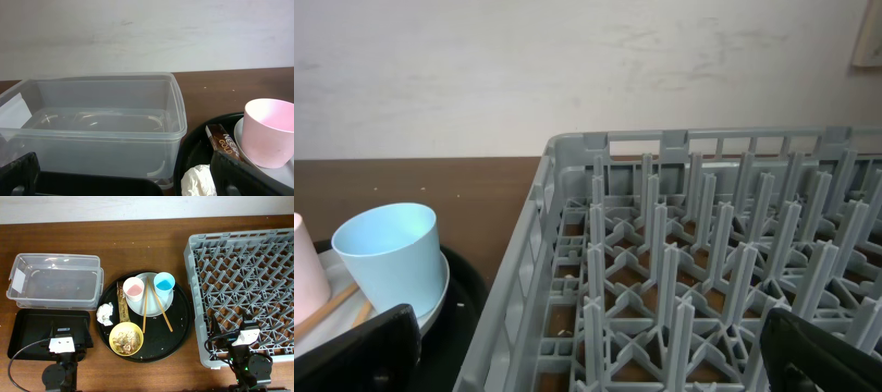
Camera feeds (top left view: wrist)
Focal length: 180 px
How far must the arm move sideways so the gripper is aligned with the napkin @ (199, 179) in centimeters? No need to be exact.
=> The sideways correction needed to align the end effector with the napkin @ (199, 179) is 9cm to the right.
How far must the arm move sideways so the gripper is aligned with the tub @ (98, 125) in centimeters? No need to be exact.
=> The sideways correction needed to align the end effector with the tub @ (98, 125) is 6cm to the left.
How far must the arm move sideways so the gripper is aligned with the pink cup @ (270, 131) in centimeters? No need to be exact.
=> The sideways correction needed to align the end effector with the pink cup @ (270, 131) is 18cm to the right.
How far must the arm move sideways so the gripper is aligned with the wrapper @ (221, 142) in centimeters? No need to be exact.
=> The sideways correction needed to align the end effector with the wrapper @ (221, 142) is 16cm to the right.
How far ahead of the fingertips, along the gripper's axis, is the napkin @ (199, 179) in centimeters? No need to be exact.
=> Ignoring sideways offset, the napkin @ (199, 179) is ahead of the fingertips along the gripper's axis by 7cm.
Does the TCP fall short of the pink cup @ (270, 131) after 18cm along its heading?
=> Nope
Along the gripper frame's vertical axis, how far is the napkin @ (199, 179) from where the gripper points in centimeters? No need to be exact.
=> On the wrist cam picture, the napkin @ (199, 179) is away from where the fingers aim, vertically, by 11cm down.
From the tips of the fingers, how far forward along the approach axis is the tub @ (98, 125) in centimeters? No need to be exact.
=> The approach depth from the fingertips to the tub @ (98, 125) is about 25cm.
